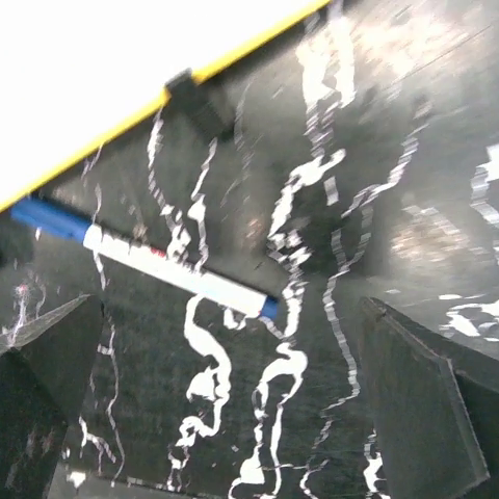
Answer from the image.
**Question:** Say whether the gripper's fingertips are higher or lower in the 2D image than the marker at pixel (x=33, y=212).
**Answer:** lower

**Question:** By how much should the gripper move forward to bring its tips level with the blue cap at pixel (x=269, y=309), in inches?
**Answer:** 1.6 in

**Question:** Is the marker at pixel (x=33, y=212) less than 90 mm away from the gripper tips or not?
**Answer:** nope

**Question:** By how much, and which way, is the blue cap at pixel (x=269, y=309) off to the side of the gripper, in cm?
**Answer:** right: 1.8 cm

